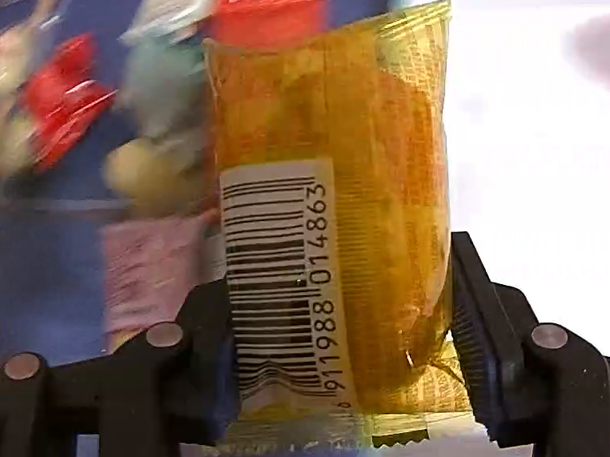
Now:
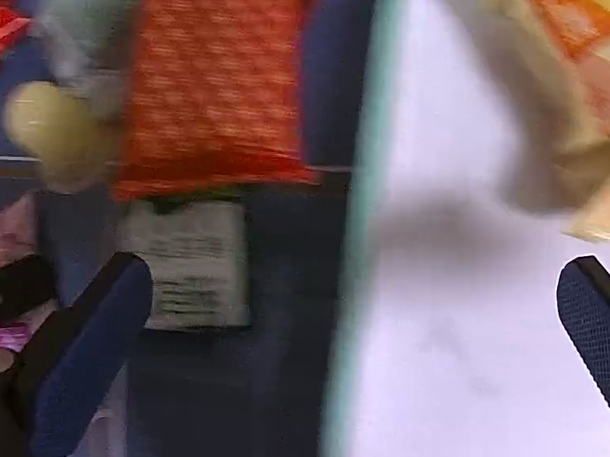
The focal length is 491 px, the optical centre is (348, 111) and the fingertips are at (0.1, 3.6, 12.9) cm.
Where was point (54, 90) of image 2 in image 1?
[142, 149]
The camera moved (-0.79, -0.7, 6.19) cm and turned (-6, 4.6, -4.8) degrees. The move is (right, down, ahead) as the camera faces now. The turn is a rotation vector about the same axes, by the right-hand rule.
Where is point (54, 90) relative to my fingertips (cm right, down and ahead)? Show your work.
In image 1: (142, 149)
Lens distortion: too large to triangulate
Depth by eye ≈ 17.0 cm
Right of the camera ≈ -11.7 cm
Down from the camera ≈ -0.9 cm
Offset = (right, down, depth) − fingertips = (-11.7, -0.9, 17.0) − (0.1, 3.6, 12.9) = (-11.8, -4.5, 4.1) cm
If I closed now, would that point be between the fingertips? no
